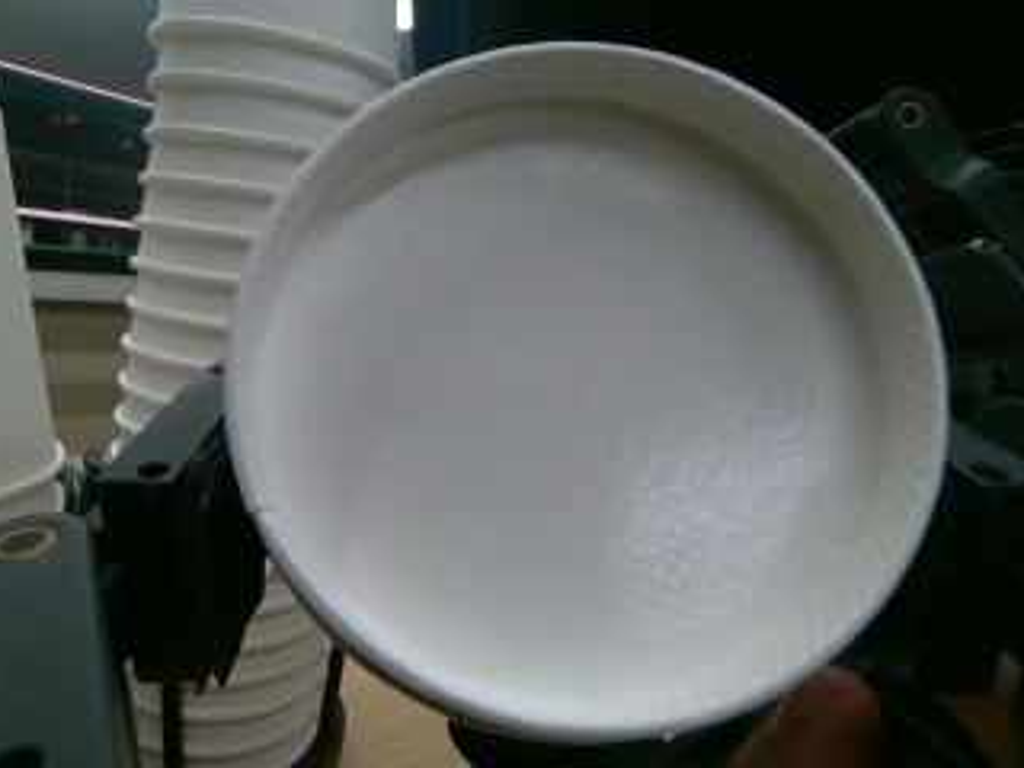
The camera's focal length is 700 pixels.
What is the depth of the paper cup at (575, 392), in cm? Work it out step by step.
Actual size: about 8.0 cm
Endpoints: (228, 392), (945, 392)
Size in pixels = 945 - 228 = 717 px
Distance = focal length * actual size / size in pixels = 700 * 8.0 / 717 = 7.8 cm
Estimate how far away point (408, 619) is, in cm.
7.5
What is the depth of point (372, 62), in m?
0.225
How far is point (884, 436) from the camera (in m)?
0.082
